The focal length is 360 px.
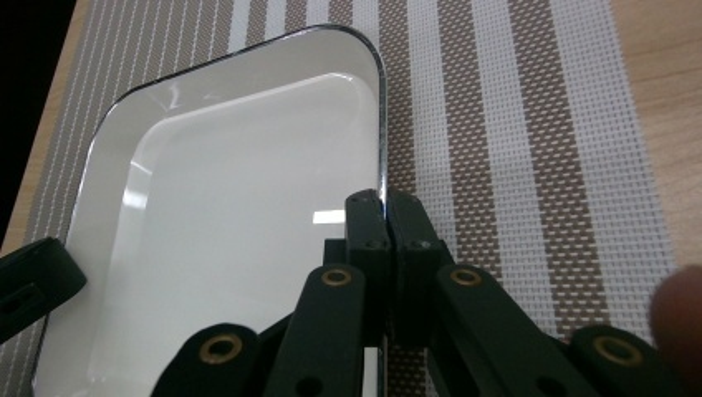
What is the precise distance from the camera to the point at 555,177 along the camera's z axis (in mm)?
97

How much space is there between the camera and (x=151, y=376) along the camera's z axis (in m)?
0.13

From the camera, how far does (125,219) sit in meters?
0.17

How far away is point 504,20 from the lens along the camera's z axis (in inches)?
4.58

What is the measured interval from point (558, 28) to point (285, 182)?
10.3 centimetres

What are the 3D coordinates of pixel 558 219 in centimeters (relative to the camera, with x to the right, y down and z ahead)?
(5.5, 0.6, 9.4)

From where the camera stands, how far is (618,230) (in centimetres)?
8.8

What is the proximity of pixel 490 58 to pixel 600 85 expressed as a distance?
3.2cm

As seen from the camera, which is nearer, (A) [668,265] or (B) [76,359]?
(A) [668,265]

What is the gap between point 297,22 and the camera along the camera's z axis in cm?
15.9

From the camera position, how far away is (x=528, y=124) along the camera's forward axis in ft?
0.34

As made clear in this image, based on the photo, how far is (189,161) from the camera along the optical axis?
0.16 meters

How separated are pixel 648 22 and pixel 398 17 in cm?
7.6

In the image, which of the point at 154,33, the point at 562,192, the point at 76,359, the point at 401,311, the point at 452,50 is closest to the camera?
the point at 401,311

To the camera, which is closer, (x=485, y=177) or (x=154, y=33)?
(x=485, y=177)

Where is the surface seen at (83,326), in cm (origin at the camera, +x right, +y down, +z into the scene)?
(-11.5, 5.6, 15.4)

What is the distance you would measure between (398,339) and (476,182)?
0.179 feet

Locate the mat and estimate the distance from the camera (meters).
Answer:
(532,139), 0.103 meters
